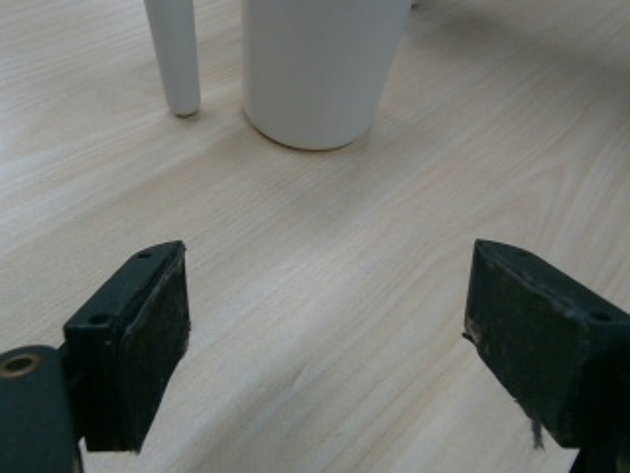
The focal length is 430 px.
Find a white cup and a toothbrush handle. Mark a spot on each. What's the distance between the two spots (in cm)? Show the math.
White cup: at (317, 67), depth ≈ 17.9 cm
Toothbrush handle: at (174, 50), depth ≈ 18.8 cm
Difference in the image plane ≈ 6.4 cm
Depth difference = 18.8 - 17.9 = 0.9 cm
Total distance = √(difference in the image plane² + depth difference²) = √(6.4² + 0.9²) = 6.5 cm
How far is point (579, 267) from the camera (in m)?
0.187
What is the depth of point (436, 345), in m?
0.158
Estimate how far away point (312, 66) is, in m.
0.178
